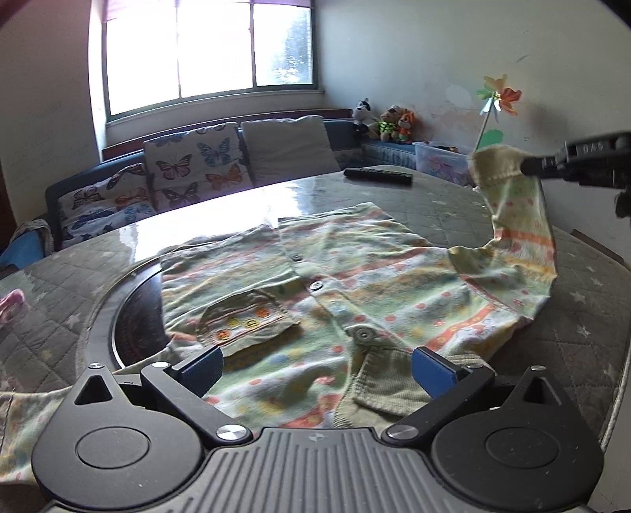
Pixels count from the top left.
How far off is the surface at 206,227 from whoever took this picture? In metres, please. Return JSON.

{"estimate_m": 0.452}

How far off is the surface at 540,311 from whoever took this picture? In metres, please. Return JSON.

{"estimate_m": 0.248}

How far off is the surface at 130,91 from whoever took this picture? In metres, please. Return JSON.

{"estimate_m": 1.752}

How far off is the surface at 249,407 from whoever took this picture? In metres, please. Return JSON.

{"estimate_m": 0.173}

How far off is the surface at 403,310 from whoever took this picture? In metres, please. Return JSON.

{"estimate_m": 0.261}

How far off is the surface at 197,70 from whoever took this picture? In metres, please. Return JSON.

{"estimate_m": 1.977}

